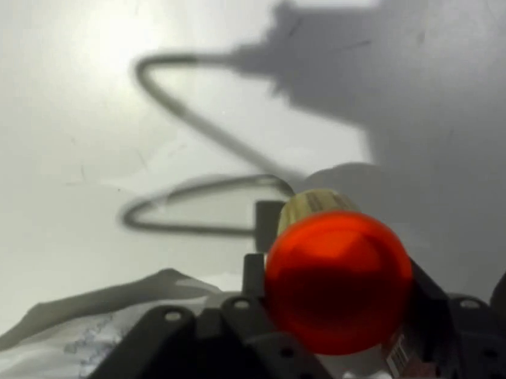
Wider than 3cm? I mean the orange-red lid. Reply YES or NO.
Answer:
YES
